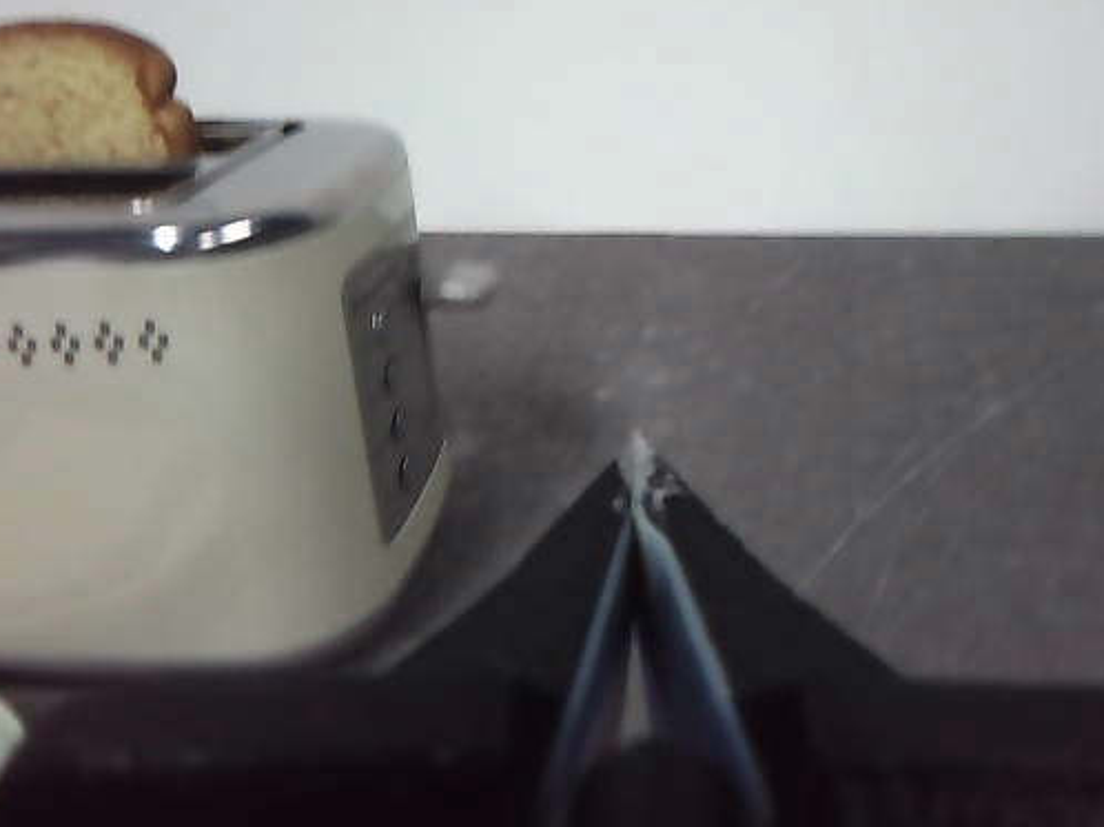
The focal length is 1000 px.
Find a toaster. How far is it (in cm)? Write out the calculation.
Pixel: (180, 455)
Edges: (176, 165), (183, 664)
Apparent span = √((183 - 176)² + (664 - 165)²) = 499 px
Physical span ≈ 17.4 cm
Depth = focal length · physical span / apparent span = 1000 · 17.4 / 499 = 34.9 cm
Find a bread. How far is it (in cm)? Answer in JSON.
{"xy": [27, 94], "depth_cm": 37.6}
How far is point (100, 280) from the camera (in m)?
0.293
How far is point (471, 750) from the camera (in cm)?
5.3
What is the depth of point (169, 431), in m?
0.314
